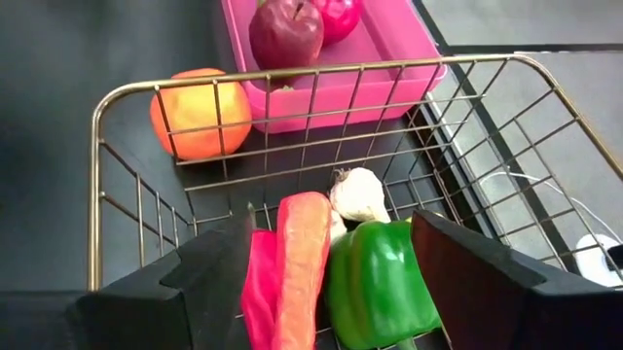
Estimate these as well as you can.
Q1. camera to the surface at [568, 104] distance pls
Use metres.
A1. 0.209 metres.

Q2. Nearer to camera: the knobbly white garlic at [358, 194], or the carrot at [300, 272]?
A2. The carrot.

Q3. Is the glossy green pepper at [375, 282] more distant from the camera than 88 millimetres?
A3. Yes.

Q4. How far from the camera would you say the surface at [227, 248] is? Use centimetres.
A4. 8.1 centimetres.

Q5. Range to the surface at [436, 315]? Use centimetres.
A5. 18.2 centimetres.

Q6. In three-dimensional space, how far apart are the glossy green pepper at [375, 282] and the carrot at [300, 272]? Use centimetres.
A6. 4.4 centimetres.

